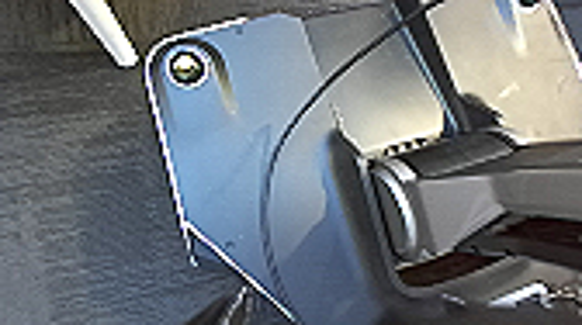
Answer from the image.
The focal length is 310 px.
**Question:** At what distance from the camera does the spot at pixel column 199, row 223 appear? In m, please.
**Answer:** The spot at pixel column 199, row 223 sits 0.379m from the camera.

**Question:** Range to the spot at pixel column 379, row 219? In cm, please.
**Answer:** The range from the camera to the spot at pixel column 379, row 219 is 36.8cm.

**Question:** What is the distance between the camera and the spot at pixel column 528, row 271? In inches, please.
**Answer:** The distance between the lens and the spot at pixel column 528, row 271 is 16.7in.

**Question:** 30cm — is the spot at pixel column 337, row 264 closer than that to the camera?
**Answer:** no

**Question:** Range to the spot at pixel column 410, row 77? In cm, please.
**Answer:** Looking through the camera, the spot at pixel column 410, row 77 is about 48.7cm away.

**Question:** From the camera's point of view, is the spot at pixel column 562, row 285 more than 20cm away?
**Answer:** yes

